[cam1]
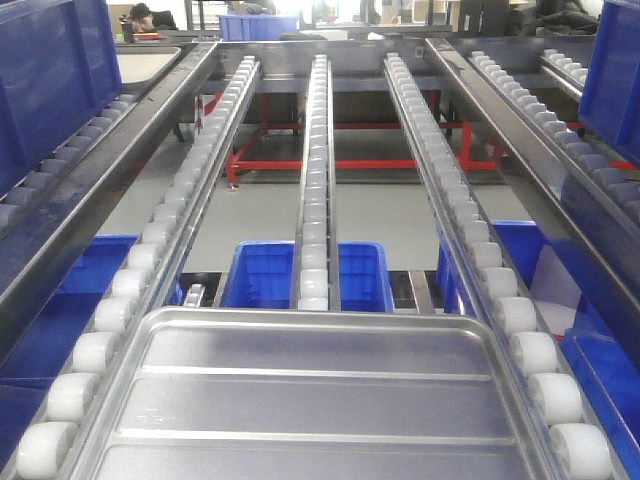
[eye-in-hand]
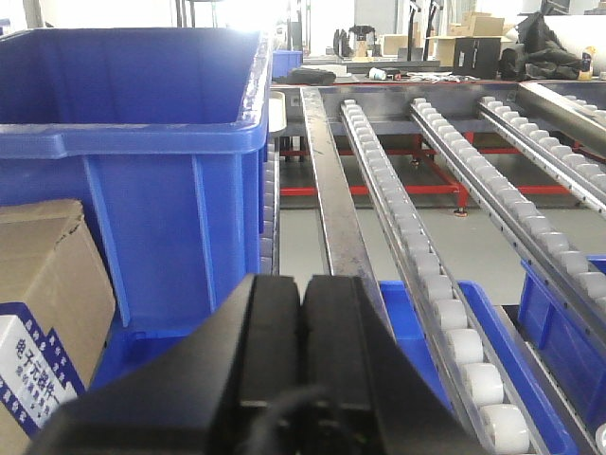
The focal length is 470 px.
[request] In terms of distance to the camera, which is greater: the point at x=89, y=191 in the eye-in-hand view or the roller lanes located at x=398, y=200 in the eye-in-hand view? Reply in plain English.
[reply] The roller lanes located at x=398, y=200 in the eye-in-hand view is more distant.
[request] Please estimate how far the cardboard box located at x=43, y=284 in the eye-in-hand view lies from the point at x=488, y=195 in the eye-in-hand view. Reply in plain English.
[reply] That's roughly 56.4 centimetres.
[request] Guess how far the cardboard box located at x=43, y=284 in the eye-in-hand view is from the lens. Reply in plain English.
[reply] Close to 26.1 centimetres.
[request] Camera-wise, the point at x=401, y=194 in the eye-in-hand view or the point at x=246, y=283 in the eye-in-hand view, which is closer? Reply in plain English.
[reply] Should be the point at x=246, y=283 in the eye-in-hand view.
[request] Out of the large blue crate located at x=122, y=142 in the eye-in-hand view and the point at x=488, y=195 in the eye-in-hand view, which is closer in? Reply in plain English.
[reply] It looks like the large blue crate located at x=122, y=142 in the eye-in-hand view is nearer.
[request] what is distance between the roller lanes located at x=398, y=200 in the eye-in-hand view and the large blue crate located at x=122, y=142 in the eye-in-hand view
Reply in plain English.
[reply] The distance is about 40.8 centimetres.
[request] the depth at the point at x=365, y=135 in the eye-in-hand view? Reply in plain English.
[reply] It's roughly 83.9 centimetres from the lens.
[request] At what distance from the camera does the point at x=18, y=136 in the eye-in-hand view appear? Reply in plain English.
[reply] Its depth is about 27.0 centimetres.
